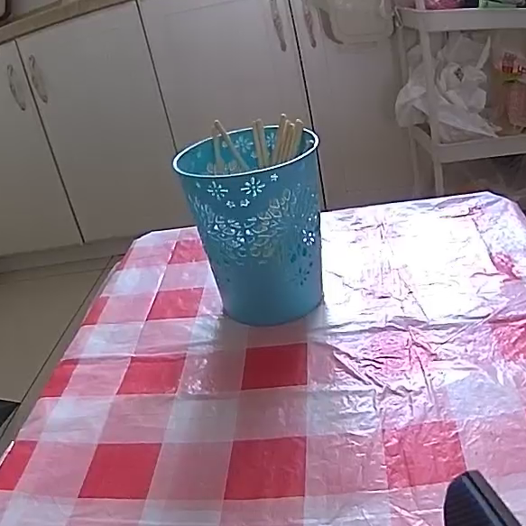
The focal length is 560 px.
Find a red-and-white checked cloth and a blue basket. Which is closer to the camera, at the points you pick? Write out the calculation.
Red-and-white checked cloth: at (218, 499), depth ~ 36.4 cm
Blue basket: at (259, 222), depth ~ 45.4 cm
Compare the depths: 36.4 < 45.4
Answer: red-and-white checked cloth
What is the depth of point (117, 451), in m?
0.418
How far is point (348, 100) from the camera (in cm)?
130.8
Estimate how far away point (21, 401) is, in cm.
123.5
